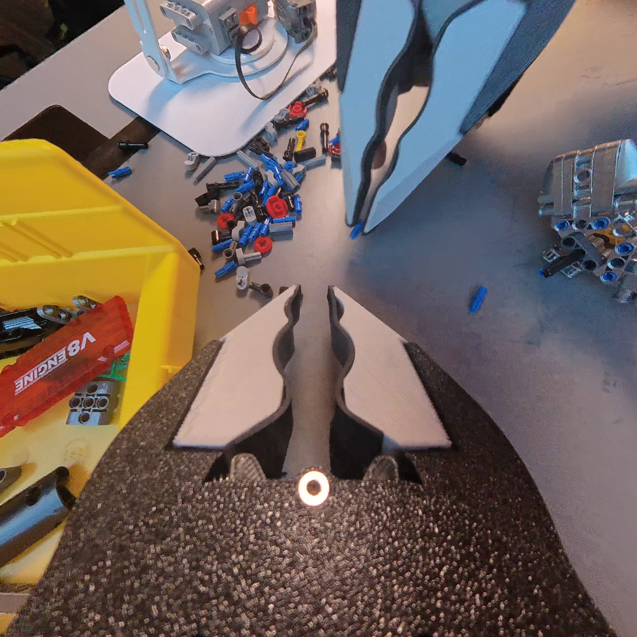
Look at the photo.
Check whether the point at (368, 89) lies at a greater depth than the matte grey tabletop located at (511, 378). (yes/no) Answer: No.
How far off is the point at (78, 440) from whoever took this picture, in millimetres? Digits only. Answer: 154
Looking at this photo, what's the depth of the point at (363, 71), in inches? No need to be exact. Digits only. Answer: 5
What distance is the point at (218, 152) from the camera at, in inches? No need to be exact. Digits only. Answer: 8
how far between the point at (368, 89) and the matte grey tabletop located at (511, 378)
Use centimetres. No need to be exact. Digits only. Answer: 17
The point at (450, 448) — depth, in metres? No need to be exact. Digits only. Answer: 0.06
